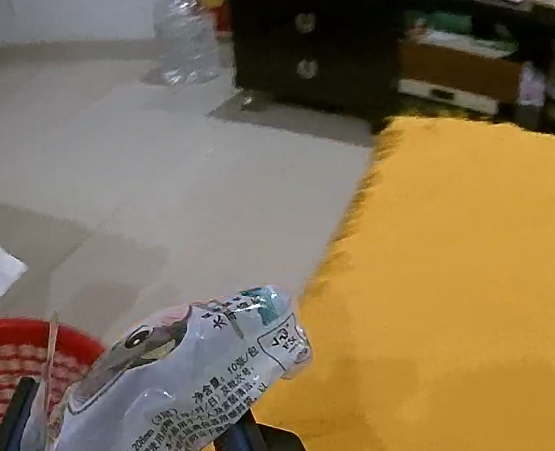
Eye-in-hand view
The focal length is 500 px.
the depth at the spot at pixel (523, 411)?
Approximately 0.25 meters.
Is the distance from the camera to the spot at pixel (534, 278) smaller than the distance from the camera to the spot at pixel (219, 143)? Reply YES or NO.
YES
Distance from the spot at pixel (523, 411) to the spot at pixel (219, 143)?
I get 1.23 meters.
